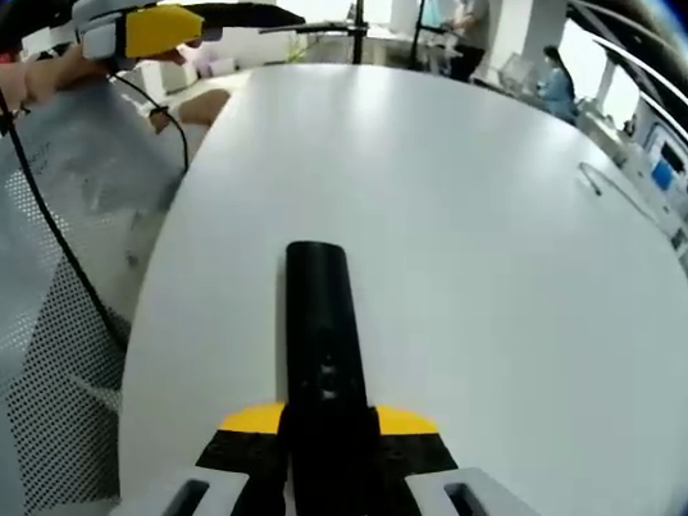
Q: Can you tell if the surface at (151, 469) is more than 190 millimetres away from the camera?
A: no
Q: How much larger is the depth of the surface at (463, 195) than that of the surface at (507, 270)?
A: 51 millimetres
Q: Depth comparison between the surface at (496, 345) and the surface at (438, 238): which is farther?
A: the surface at (438, 238)
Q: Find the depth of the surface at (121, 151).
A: 162 millimetres
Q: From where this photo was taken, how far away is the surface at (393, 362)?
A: 137 millimetres
